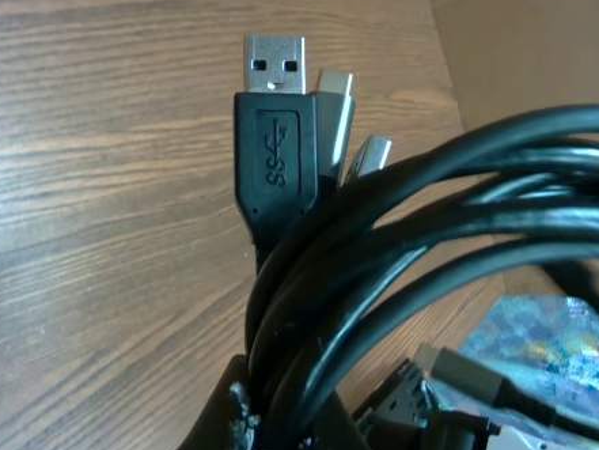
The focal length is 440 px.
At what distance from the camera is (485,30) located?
0.82 m

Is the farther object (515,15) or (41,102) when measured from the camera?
(515,15)

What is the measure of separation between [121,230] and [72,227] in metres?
0.04

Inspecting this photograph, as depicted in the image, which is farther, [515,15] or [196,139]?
[515,15]

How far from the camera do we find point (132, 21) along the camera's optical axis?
0.39 m

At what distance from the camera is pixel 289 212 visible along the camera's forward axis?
9.5cm

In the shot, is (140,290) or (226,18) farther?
(226,18)

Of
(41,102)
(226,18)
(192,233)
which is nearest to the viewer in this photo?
(41,102)

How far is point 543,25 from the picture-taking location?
0.76 meters

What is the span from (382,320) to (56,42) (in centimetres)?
36.7

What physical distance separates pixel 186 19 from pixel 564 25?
2.120ft

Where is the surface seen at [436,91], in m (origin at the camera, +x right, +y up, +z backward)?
(0.252, 0.245, -0.819)

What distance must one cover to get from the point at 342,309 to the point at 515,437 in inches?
14.74

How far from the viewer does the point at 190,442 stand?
0.196 feet

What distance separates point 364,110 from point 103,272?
17.16 inches

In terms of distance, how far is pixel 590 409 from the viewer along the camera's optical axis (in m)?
0.90

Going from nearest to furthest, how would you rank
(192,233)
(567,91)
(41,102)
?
(41,102)
(192,233)
(567,91)

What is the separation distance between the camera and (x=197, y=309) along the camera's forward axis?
0.40 meters

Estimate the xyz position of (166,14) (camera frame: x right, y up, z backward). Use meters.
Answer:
(-0.128, 0.202, -0.417)

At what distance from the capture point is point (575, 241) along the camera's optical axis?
81mm

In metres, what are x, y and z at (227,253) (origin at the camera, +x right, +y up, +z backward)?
(-0.071, -0.028, -0.429)

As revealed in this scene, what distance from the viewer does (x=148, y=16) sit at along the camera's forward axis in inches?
15.81

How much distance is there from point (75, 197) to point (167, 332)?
5.26 inches
